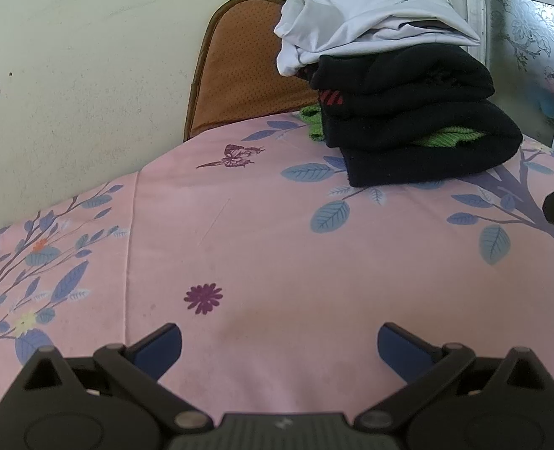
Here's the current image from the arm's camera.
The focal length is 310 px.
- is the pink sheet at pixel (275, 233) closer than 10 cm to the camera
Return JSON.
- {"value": false}
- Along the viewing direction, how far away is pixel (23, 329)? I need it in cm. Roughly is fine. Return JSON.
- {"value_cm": 19}
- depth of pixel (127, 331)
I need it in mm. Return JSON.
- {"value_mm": 182}
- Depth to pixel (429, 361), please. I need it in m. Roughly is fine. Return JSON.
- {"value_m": 0.09}
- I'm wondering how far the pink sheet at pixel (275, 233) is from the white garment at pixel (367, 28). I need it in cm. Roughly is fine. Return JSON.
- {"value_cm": 21}
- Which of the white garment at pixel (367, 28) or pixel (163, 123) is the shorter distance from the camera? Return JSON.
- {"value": "white garment at pixel (367, 28)"}
